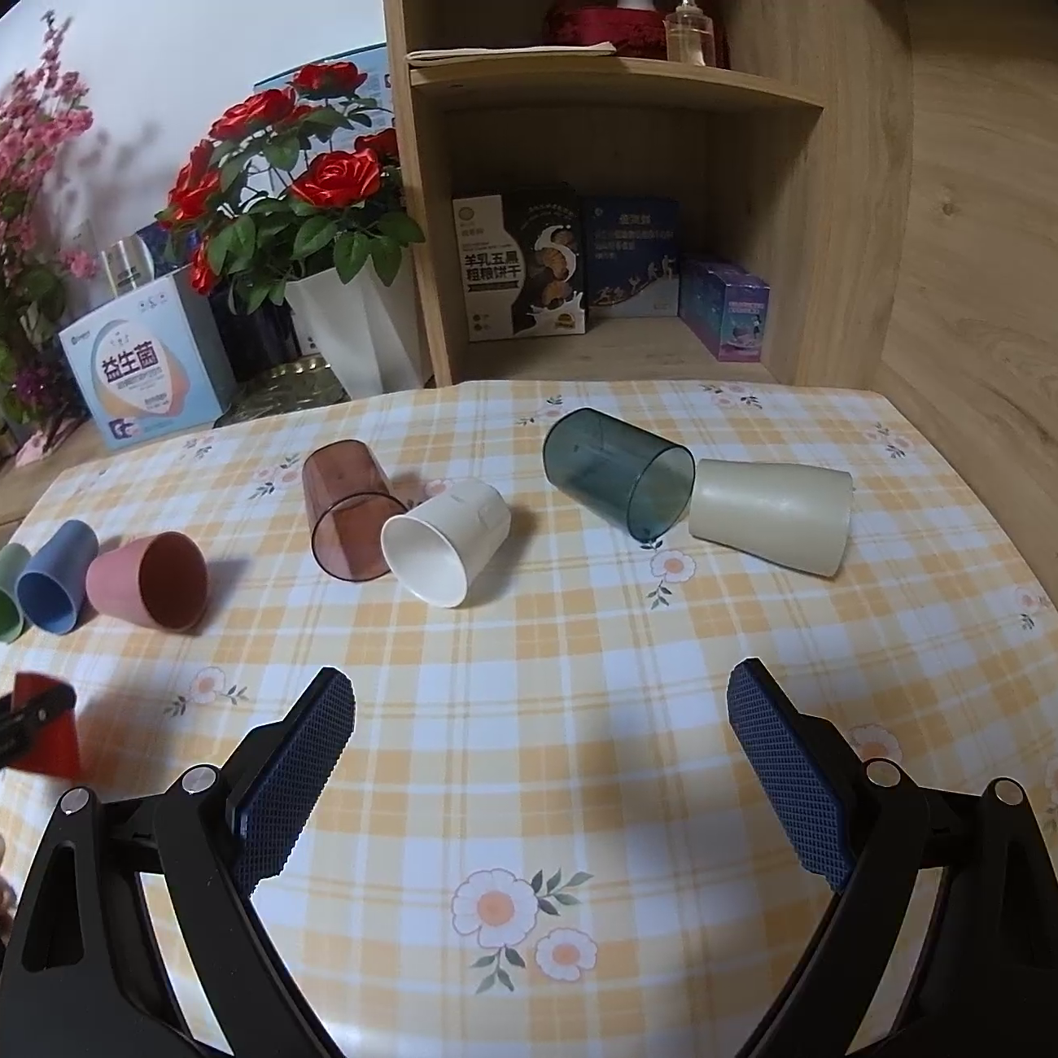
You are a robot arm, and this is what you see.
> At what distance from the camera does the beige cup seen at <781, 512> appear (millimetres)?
285 millimetres
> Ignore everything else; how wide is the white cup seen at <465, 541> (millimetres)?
54 millimetres
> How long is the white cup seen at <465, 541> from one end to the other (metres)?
0.084 metres
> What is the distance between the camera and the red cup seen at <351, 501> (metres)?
0.293 metres
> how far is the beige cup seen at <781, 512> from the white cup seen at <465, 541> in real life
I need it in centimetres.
19.3 centimetres
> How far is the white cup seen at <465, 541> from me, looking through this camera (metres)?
0.286 metres
